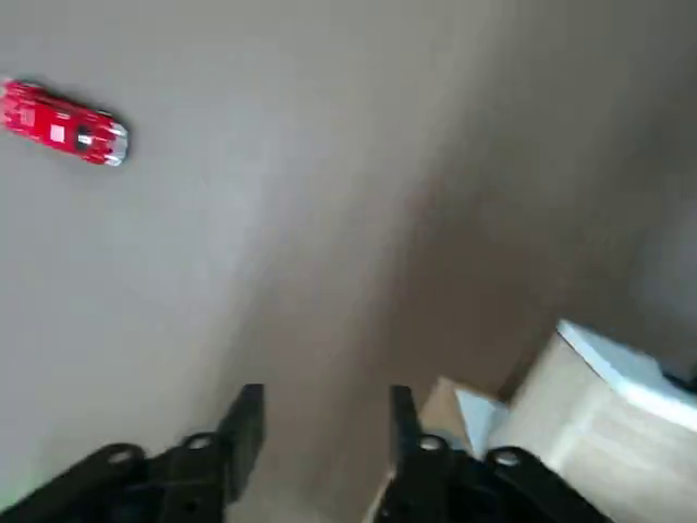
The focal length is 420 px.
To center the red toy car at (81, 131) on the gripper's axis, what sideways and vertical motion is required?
Left 23.0 centimeters / up 14.2 centimeters.
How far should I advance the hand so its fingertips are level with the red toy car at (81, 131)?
22.5 centimeters.
